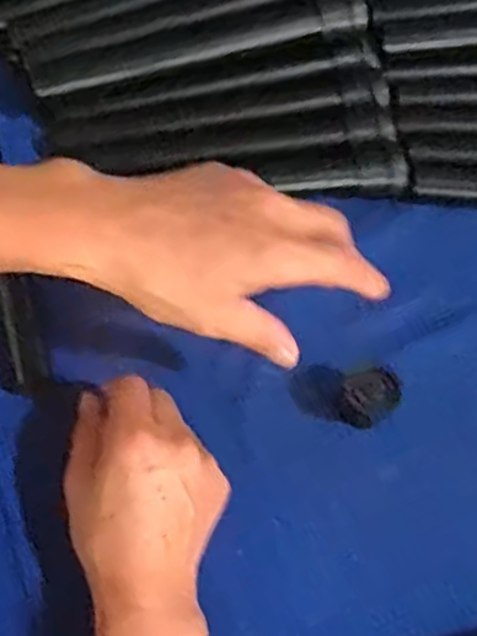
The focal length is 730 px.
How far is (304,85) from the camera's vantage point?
55.8 cm

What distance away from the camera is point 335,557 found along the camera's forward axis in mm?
416

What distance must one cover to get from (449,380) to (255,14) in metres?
0.302

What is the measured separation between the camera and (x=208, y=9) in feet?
1.835

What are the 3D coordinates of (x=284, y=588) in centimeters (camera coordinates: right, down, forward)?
(2.6, 15.7, 41.0)

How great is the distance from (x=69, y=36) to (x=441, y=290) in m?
0.325

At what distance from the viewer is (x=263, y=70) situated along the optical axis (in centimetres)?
55.7

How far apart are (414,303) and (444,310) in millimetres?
20

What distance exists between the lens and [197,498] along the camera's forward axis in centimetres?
38.8

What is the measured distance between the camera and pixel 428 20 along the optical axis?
58.4 cm

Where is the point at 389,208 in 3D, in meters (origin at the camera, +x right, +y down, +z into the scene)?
(0.104, -0.075, 0.530)

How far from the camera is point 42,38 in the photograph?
1.799 ft

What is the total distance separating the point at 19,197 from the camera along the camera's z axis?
0.336m

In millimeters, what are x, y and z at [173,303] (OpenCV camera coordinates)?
(-33, -6, 357)

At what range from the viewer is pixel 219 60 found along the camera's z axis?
1.810 ft

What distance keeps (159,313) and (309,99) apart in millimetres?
265

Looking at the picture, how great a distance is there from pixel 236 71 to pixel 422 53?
14.0 cm
